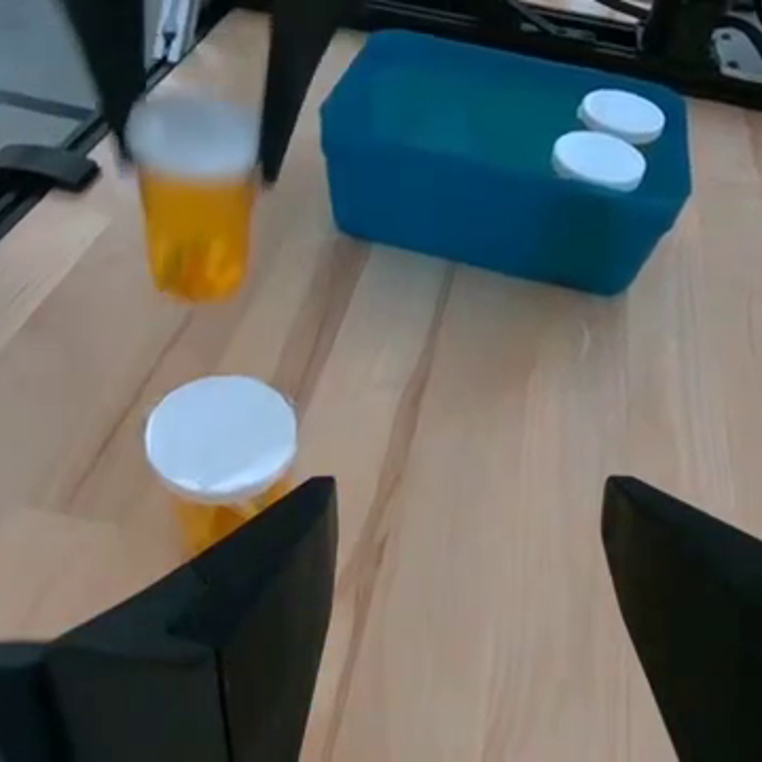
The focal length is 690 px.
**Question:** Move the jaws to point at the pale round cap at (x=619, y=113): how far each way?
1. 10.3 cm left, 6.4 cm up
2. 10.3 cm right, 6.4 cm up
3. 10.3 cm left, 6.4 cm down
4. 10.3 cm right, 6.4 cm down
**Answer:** 2

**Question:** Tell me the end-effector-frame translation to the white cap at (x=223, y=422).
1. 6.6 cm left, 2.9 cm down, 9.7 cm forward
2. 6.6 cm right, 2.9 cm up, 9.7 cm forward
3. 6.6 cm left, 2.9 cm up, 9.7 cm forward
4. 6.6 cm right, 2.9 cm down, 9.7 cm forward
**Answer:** 1

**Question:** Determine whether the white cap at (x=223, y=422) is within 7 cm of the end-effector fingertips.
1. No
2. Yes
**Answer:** 1

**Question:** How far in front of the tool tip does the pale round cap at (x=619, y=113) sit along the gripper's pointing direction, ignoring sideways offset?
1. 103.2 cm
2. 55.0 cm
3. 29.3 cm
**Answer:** 3

